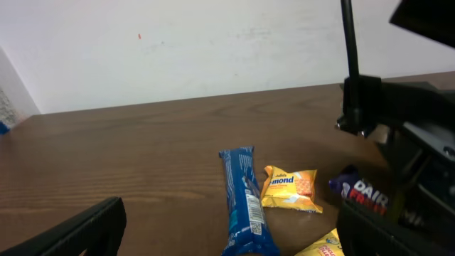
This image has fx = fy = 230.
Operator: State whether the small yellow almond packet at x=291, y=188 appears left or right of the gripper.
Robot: Right
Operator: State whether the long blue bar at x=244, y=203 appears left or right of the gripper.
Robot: Right
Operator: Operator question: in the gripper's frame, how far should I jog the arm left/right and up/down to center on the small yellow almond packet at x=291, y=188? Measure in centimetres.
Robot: 7.5 cm right and 11.5 cm down
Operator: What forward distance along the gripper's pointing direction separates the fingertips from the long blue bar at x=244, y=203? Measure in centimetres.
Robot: Approx. 12.0 cm
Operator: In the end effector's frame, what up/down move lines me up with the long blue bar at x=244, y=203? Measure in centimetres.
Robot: 11.2 cm down
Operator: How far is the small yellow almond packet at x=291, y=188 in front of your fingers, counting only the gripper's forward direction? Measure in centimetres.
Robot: Approx. 14.7 cm
